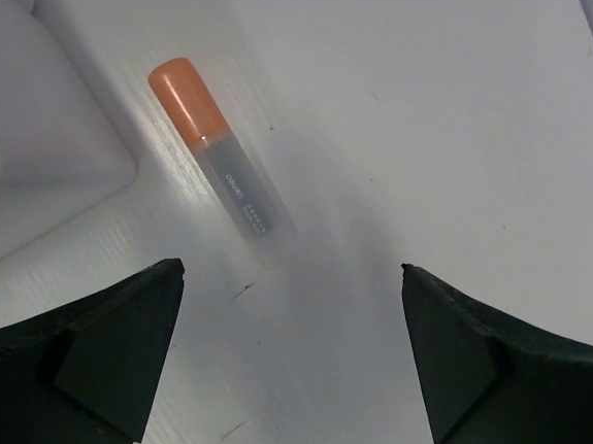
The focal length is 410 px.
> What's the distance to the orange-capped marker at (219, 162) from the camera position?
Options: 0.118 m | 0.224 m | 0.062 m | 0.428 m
0.224 m
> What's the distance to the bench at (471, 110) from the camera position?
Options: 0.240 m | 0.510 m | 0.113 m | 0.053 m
0.240 m
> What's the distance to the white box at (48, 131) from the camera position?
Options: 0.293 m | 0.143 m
0.143 m
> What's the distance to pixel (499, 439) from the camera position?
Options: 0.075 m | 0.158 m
0.075 m
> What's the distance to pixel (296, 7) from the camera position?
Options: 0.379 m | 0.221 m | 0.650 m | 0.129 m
0.221 m
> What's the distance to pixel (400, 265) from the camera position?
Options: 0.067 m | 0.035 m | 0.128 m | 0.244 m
0.244 m
